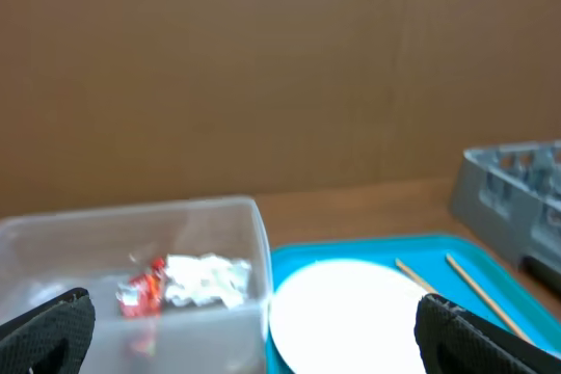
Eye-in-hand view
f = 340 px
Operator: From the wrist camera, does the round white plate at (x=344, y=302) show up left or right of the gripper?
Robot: Right.
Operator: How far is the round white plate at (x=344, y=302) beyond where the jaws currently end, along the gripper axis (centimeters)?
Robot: 22.9 cm.
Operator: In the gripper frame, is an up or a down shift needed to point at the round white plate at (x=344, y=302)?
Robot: Down.
